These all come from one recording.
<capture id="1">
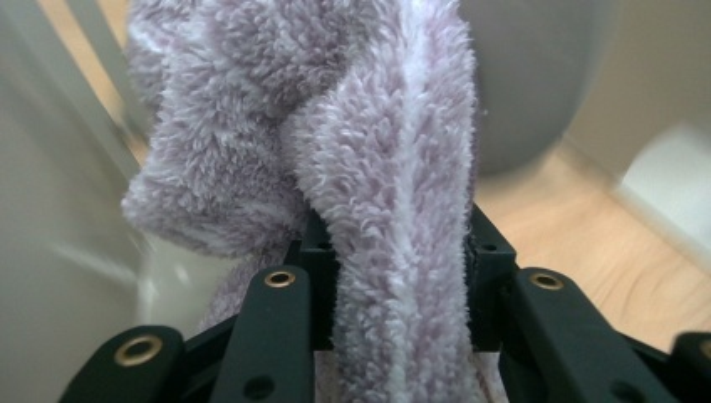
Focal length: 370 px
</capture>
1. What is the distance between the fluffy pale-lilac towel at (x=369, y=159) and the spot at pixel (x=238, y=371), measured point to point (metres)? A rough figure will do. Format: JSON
{"result_m": 0.04}
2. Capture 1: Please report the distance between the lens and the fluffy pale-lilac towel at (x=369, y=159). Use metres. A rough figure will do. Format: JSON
{"result_m": 0.07}
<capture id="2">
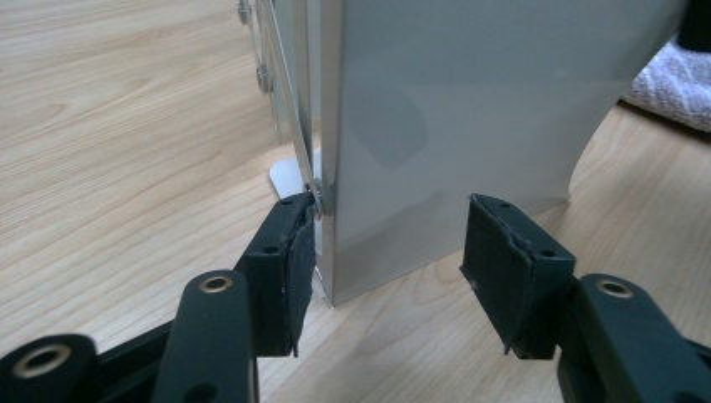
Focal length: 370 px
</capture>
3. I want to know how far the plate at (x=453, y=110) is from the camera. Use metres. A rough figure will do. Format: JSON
{"result_m": 0.11}
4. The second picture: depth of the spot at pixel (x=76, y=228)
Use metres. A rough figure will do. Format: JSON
{"result_m": 0.16}
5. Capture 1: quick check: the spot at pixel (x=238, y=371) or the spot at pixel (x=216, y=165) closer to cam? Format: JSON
{"result": "spot at pixel (x=238, y=371)"}
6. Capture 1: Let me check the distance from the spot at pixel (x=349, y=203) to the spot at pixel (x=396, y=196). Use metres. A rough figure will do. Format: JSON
{"result_m": 0.01}
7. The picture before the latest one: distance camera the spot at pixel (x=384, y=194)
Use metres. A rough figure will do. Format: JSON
{"result_m": 0.07}
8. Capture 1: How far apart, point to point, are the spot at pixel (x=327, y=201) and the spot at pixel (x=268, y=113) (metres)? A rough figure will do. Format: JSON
{"result_m": 0.03}
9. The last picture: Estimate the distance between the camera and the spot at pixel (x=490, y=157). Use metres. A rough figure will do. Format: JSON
{"result_m": 0.13}
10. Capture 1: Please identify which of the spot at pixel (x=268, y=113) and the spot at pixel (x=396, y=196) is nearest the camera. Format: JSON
{"result": "spot at pixel (x=396, y=196)"}
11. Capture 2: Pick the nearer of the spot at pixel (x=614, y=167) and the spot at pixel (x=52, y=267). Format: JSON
{"result": "spot at pixel (x=52, y=267)"}
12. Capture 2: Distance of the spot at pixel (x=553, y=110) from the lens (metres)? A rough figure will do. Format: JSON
{"result_m": 0.13}
